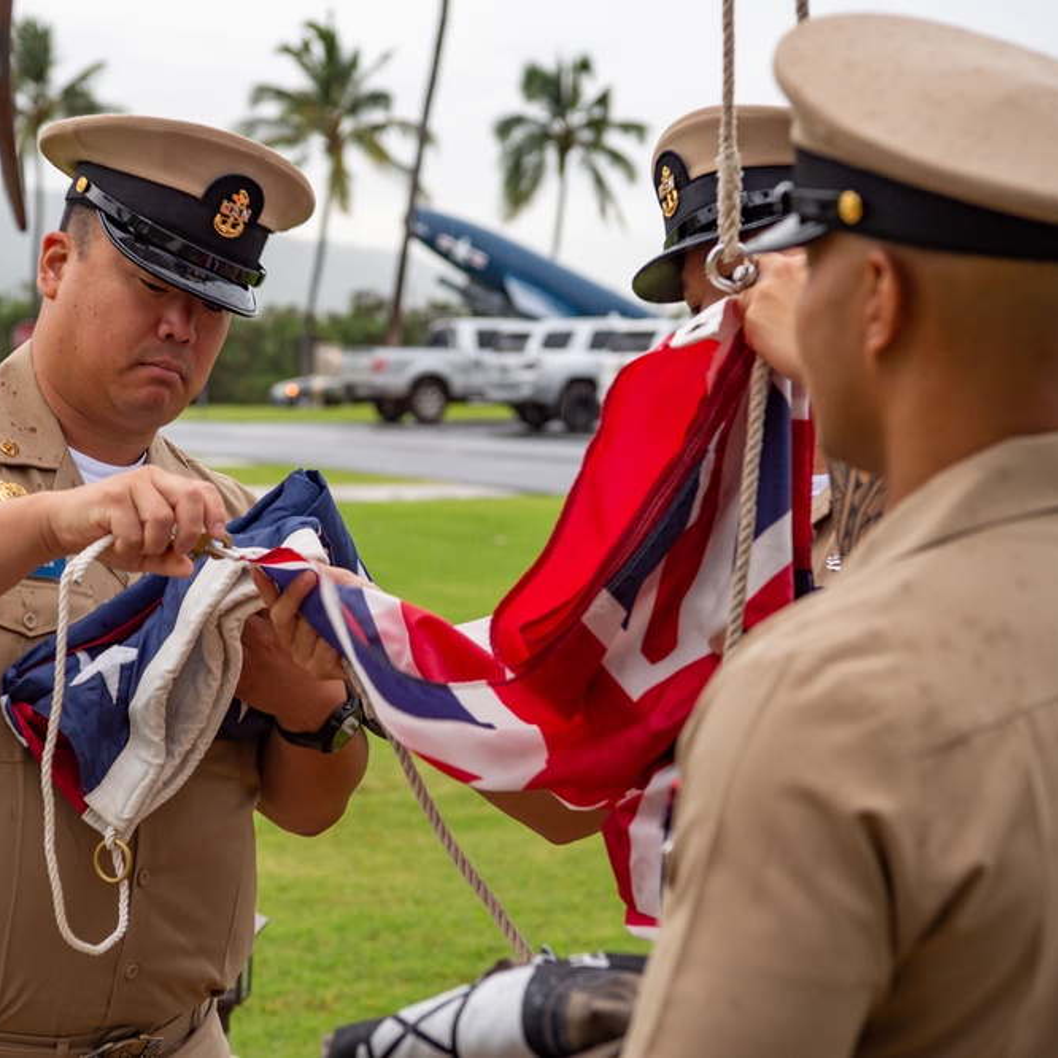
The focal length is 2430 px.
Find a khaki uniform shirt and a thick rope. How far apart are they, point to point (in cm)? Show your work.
Khaki uniform shirt: at (11, 803), depth ≈ 220.5 cm
Thick rope: at (48, 768), depth ≈ 209.5 cm
Offset in the image plane ≈ 6.6 cm
Depth offset = 220.5 − 209.5 = 11.0 cm
Distance = √(offset in the image plane² + depth offset²) = √(6.6² + 11.0²) = 12.8 cm
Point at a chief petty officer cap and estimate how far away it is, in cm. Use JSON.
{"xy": [181, 197], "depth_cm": 243.3}
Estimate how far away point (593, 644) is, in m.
2.088
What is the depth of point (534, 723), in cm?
209.3
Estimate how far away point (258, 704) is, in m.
2.267
